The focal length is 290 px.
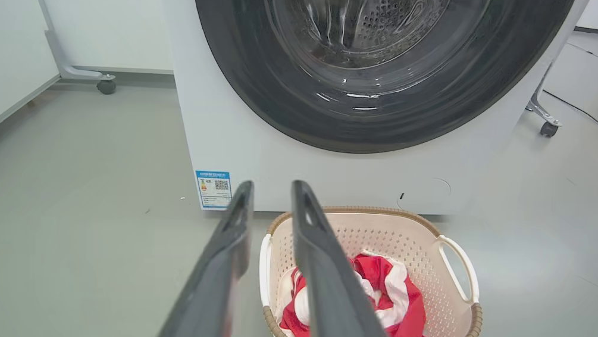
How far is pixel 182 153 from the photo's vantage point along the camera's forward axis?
0.837 m

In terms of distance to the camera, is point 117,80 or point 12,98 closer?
point 12,98

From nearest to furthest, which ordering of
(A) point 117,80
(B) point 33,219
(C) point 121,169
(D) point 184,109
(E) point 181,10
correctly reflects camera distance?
(E) point 181,10 < (D) point 184,109 < (B) point 33,219 < (C) point 121,169 < (A) point 117,80

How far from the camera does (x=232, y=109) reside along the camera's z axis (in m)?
0.484

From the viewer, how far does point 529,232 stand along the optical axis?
0.733 metres

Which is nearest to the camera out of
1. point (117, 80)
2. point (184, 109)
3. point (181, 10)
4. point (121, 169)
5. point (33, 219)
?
point (181, 10)

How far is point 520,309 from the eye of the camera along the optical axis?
1.849 ft

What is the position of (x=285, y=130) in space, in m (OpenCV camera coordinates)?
(-0.022, -0.062, 0.487)

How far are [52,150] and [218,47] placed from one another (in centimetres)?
73.0

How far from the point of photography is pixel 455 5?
446 millimetres

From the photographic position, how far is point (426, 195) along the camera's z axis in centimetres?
63.9

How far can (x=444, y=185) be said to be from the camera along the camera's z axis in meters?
0.625

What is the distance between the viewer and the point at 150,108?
104.2 centimetres

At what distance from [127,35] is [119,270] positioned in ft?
3.091

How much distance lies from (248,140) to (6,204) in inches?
24.50

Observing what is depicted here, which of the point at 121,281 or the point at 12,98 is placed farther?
the point at 12,98

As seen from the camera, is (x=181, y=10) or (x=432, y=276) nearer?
(x=181, y=10)

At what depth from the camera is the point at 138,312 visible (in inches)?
18.35

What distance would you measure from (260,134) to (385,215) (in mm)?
259

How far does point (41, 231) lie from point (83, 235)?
0.095 m

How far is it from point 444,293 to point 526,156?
804mm

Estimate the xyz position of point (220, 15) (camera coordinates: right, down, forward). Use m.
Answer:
(-0.103, -0.202, 0.381)

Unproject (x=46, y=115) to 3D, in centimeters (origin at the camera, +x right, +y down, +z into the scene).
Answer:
(-88.1, -19.0, 92.6)
